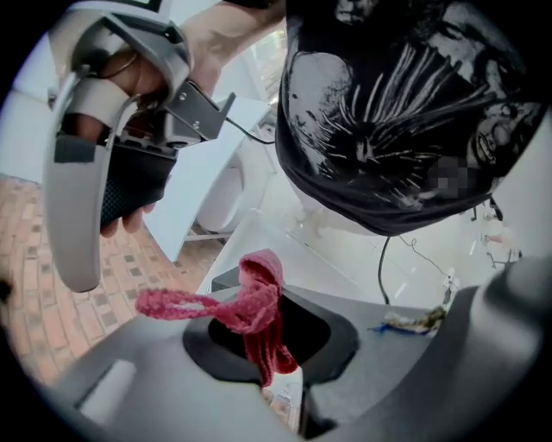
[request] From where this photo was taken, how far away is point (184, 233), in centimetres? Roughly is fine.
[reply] approximately 45 cm
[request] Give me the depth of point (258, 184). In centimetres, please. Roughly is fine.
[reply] approximately 89 cm
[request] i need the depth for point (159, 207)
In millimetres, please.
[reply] approximately 487 mm
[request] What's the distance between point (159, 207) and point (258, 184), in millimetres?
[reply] approximately 614 mm
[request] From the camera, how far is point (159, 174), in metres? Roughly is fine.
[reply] approximately 0.09 m
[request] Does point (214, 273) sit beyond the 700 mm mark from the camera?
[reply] no
